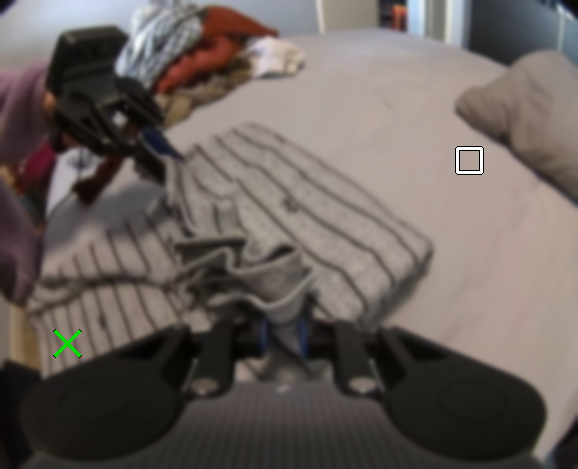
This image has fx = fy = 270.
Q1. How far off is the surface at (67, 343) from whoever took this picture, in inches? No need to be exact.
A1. 9

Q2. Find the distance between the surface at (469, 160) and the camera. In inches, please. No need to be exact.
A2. 13

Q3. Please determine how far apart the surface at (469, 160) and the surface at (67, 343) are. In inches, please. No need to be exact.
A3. 23

